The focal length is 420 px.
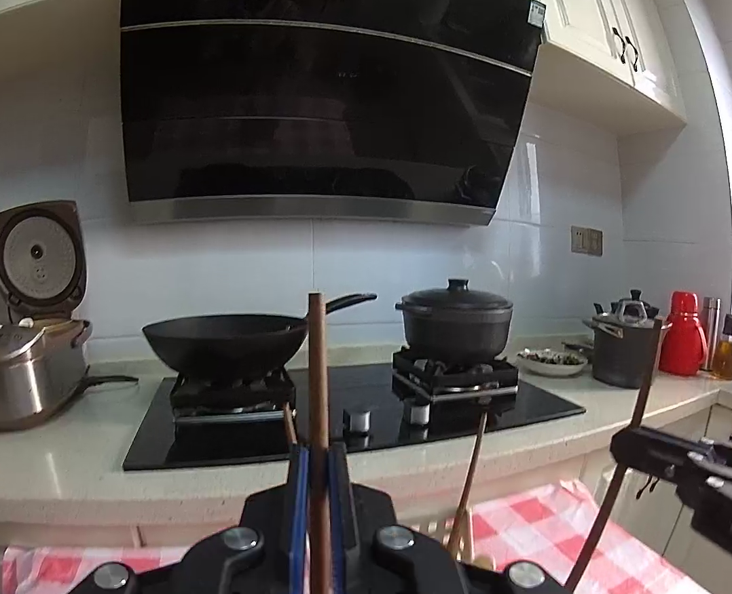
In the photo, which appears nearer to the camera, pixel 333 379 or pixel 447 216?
pixel 333 379

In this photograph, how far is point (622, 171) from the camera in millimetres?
1388

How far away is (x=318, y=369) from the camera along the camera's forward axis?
5.03 inches

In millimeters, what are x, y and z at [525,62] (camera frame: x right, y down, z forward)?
(392, -571, 841)

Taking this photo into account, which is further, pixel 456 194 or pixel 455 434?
pixel 456 194

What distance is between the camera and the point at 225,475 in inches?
18.51

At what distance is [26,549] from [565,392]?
102.8 cm

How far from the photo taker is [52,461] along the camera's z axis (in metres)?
0.447

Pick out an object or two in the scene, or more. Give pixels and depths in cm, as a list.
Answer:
- brown wooden chopstick (317, 375): 12.7 cm
- wooden spoon (462, 507): 32.9 cm
- counter (49, 450): 47.6 cm
- checked tablecloth (517, 512): 54.0 cm
- lidded pot (455, 318): 76.3 cm
- black wok (225, 342): 60.2 cm

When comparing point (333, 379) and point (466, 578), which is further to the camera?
point (333, 379)

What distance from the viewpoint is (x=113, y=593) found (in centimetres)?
5.0

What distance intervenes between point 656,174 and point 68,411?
1877 millimetres

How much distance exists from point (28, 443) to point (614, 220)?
184.1cm

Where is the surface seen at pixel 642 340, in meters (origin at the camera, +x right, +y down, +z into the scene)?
(0.646, 0.076, 0.820)

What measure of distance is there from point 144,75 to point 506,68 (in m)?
0.773

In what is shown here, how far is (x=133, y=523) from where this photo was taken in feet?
1.282

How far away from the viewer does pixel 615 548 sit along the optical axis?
1.392 ft

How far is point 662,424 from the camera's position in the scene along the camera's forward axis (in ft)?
2.325
